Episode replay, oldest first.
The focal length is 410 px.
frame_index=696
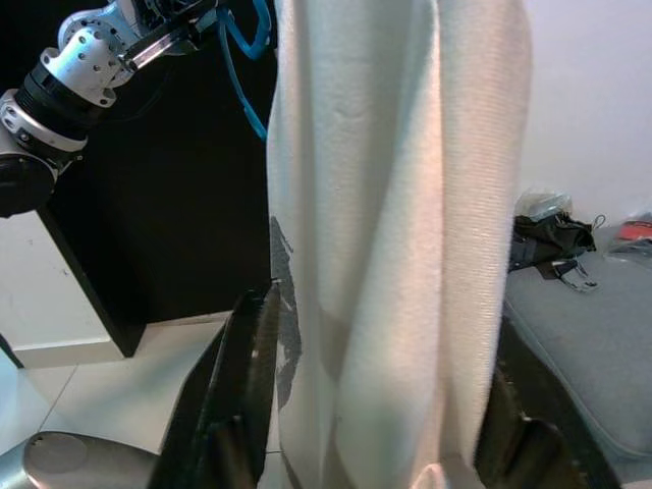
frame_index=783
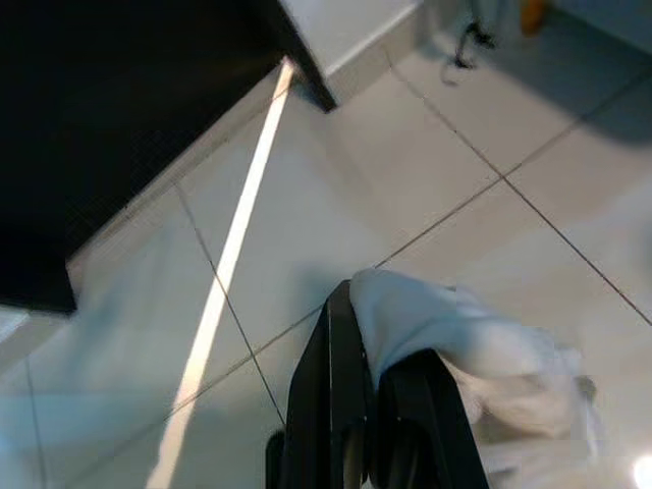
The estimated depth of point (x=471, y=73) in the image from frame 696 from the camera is 64 mm.
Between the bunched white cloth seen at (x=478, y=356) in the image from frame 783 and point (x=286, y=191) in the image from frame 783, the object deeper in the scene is point (x=286, y=191) in the image from frame 783.
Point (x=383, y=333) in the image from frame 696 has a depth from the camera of 70 mm.
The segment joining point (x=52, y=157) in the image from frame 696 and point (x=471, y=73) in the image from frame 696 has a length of 411 mm.
